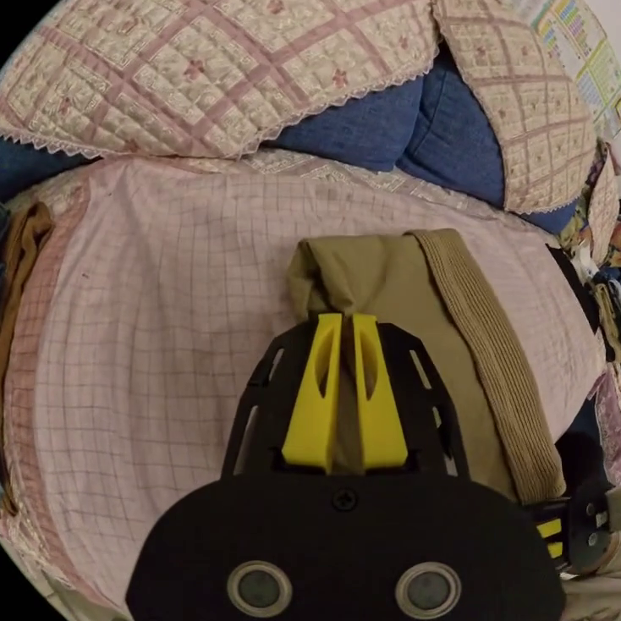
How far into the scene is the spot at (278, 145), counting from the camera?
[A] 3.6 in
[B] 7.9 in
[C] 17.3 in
[C]
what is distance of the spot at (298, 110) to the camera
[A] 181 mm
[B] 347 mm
[B]
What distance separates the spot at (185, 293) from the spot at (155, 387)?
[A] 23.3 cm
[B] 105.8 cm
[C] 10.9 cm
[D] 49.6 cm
[C]
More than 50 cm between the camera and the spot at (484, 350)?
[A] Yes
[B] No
[B]
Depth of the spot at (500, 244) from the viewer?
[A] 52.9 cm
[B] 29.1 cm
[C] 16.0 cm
[A]
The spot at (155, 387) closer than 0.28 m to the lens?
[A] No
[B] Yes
[B]
